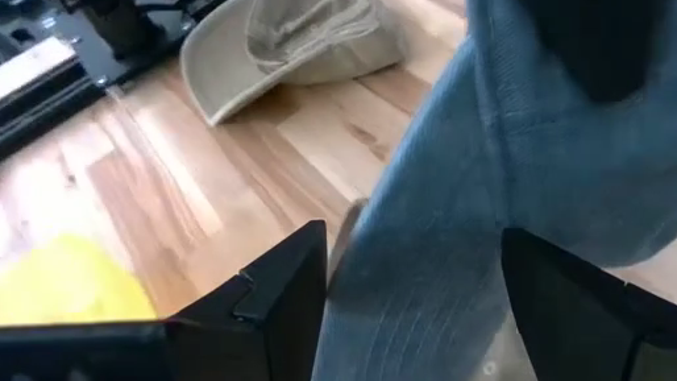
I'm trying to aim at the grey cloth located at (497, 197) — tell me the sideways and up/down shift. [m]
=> Slide 0.015m to the right and 0.015m up.
